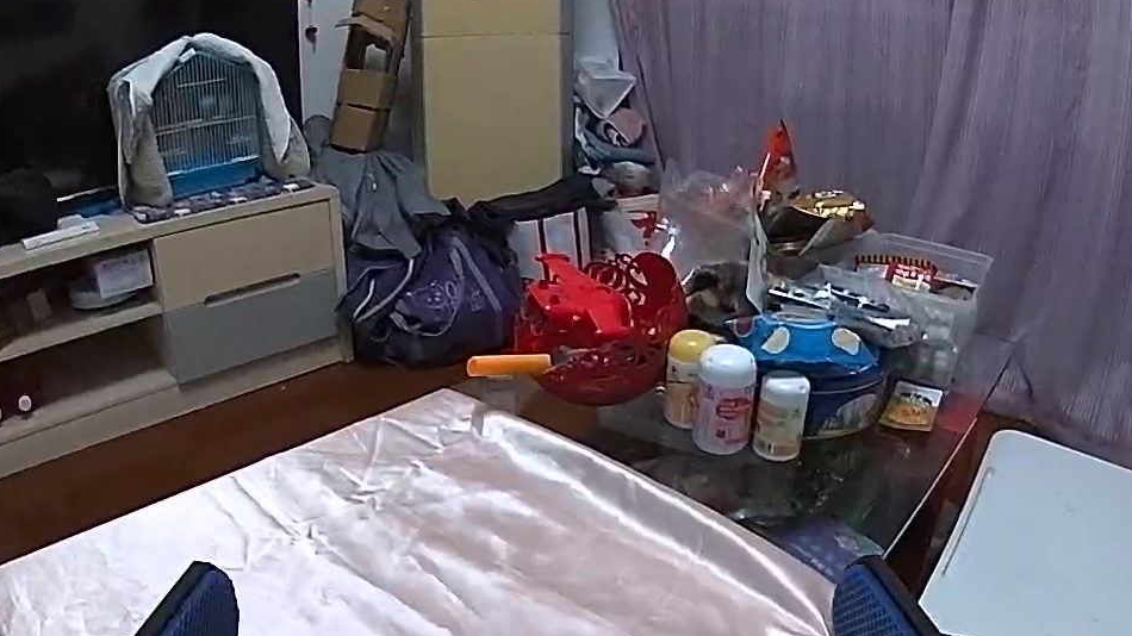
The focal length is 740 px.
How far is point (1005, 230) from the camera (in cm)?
153.6
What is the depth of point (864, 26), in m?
1.671
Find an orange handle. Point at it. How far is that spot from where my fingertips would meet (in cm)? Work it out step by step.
Where the fingertips would meet: pixel (540, 550), depth: about 13.1 cm
Orange handle: pixel (535, 363), depth: about 79.7 cm
Forward = object depth - fingertip depth = 79.7 - 13.1 = 66.6 cm
Right of the fingertips: about -0.6 cm
Down from the fingertips: about -3.0 cm
Distance = sqrt(forward^2 + right^2 + down^2) = sqrt(66.6^2 + (-0.6)^2 + (-3.0)^2) = 66.7 cm
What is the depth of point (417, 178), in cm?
205.4
